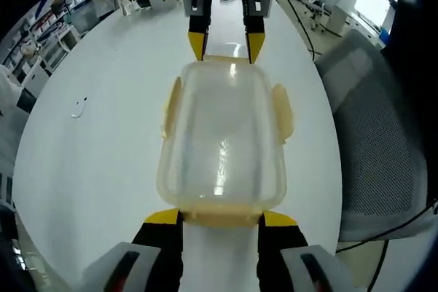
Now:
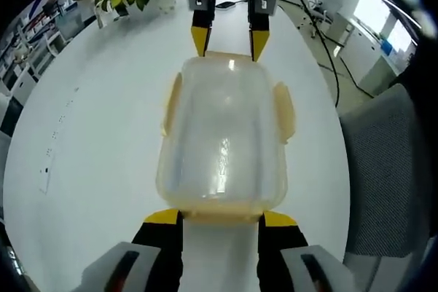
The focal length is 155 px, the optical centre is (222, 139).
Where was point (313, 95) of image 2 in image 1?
[291, 48]
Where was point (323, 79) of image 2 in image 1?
[301, 41]
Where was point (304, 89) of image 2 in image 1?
[284, 45]
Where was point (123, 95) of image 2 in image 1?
[160, 48]
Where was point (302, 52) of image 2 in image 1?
[286, 26]
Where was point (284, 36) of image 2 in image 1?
[273, 17]
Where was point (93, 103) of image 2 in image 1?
[134, 55]
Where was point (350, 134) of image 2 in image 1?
[323, 71]
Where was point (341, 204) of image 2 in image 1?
[321, 107]
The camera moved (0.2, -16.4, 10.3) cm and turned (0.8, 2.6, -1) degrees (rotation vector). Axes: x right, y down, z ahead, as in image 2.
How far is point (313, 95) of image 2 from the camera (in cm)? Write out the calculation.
Match in image 1: (291, 48)
Lens distortion: too large to triangulate
Estimated depth ≈ 26.5 cm
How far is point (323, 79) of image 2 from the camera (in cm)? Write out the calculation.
Match in image 1: (301, 41)
Lens distortion: too large to triangulate
Estimated depth ≈ 29.4 cm
